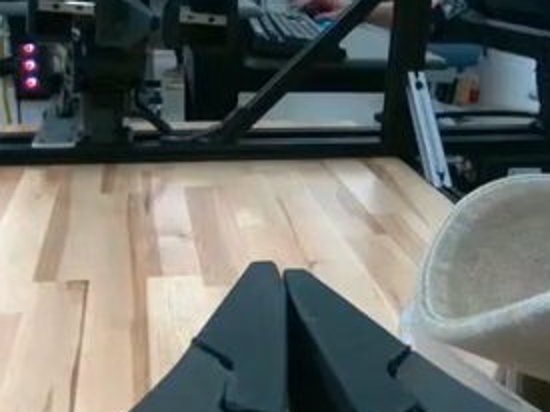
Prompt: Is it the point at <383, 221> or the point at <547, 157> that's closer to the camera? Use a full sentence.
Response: Looking at the point at <383, 221> and the point at <547, 157>, the camera sits closer to the point at <383, 221>.

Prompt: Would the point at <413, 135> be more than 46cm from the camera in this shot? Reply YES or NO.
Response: YES

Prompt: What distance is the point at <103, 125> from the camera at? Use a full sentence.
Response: The point at <103, 125> sits 70.9cm from the camera.

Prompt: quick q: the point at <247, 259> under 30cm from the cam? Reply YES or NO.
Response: NO

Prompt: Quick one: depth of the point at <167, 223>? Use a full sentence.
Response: The point at <167, 223> has a depth from the camera of 52.4cm.

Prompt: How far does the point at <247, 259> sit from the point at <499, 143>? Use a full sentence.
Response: distance from the point at <499, 143> to the point at <247, 259> is roughly 47.5cm

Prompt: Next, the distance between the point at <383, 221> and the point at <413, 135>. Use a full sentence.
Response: Taking depth into account, the point at <383, 221> and the point at <413, 135> are 21.2cm apart.

